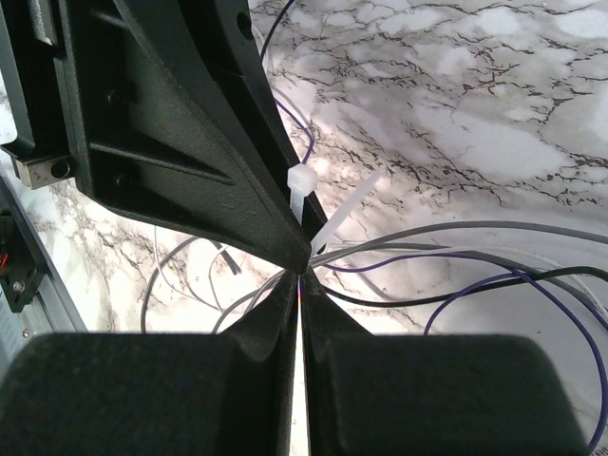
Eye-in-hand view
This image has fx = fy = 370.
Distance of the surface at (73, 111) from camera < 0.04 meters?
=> No.
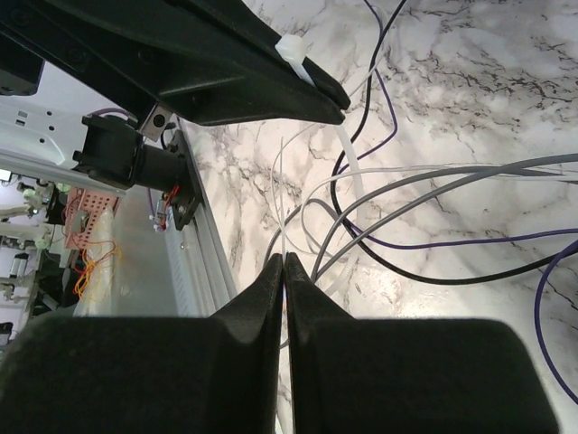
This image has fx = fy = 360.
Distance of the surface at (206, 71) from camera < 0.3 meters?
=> Yes.
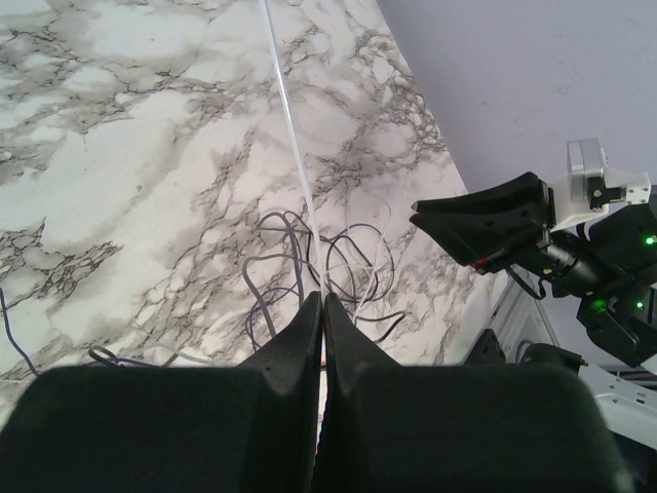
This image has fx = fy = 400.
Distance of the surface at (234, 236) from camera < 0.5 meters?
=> Yes.
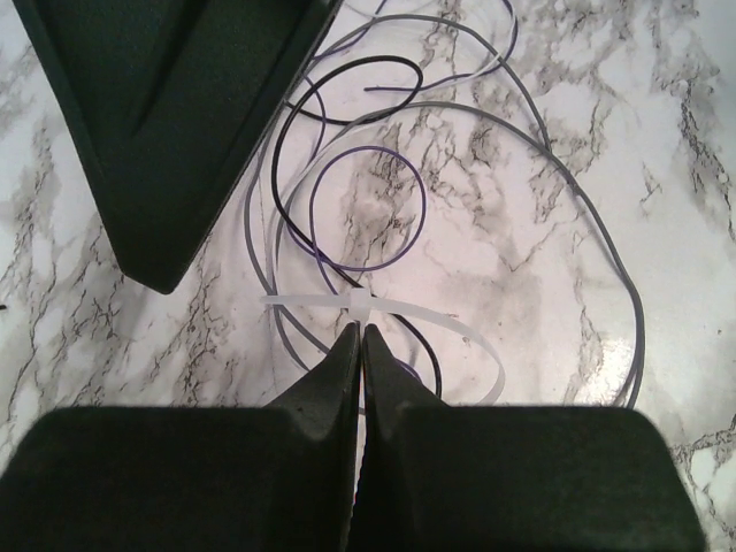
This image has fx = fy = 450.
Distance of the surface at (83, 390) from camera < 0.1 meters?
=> No.
